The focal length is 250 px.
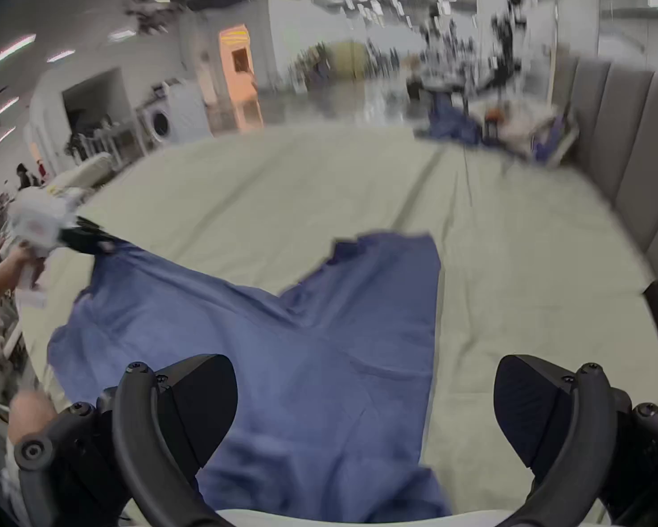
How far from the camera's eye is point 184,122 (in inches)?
96.48

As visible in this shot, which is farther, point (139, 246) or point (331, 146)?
point (331, 146)

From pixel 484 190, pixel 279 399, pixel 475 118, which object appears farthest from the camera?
pixel 475 118

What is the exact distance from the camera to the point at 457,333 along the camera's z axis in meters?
0.24

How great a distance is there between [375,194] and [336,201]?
0.07 meters

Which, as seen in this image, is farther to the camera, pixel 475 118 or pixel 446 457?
pixel 475 118

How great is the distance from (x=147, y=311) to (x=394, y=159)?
22.94 inches

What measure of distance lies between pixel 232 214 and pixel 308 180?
0.18 metres

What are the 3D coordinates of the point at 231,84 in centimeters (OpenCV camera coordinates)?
(-310.1, -517.3, 597.6)

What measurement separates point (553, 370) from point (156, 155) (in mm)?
1605

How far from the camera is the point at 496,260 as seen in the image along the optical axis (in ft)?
0.94

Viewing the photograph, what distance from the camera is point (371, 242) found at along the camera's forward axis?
339mm

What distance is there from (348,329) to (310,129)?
0.79m

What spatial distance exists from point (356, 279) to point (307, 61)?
765.8 centimetres

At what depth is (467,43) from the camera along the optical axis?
2481 millimetres

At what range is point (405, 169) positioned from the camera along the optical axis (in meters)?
0.50

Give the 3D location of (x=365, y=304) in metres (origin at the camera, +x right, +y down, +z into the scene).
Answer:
(0.041, 0.046, 0.283)

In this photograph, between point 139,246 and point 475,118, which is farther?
point 475,118

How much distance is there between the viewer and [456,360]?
0.717 ft

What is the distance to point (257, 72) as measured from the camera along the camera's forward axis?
570.8 centimetres

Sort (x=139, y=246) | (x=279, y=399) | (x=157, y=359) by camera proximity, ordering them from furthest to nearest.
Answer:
(x=139, y=246) > (x=157, y=359) > (x=279, y=399)

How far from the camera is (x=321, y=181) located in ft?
1.69

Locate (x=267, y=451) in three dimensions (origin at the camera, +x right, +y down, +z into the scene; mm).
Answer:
(-62, 173, 191)
